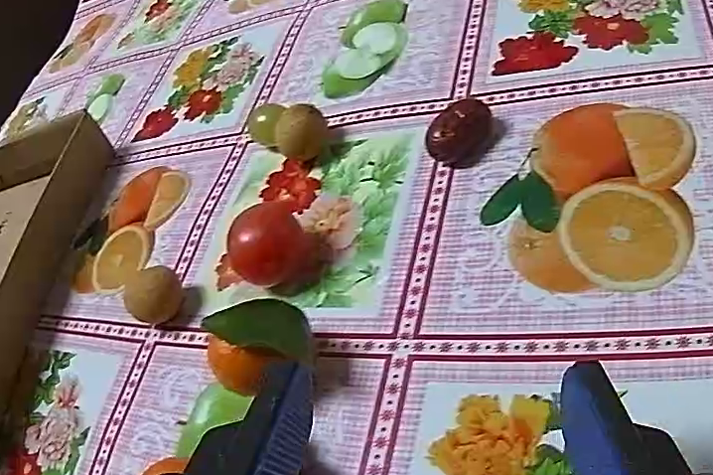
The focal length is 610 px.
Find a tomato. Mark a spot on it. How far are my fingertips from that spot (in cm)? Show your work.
Where the fingertips would meet: at (435, 384), depth: about 12.9 cm
Tomato: at (267, 245), depth: about 22.5 cm
Forward = object depth - fingertip depth = 22.5 - 12.9 = 9.6 cm
Right of the fingertips: about -6.3 cm
Down from the fingertips: about -2.5 cm
Total distance = sqrt(forward^2 + right^2 + down^2) = sqrt(9.6^2 + (-6.3)^2 + (-2.5)^2) = 11.8 cm
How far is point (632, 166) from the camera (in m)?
0.217
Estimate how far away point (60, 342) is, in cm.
26.7
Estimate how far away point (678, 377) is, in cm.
16.2
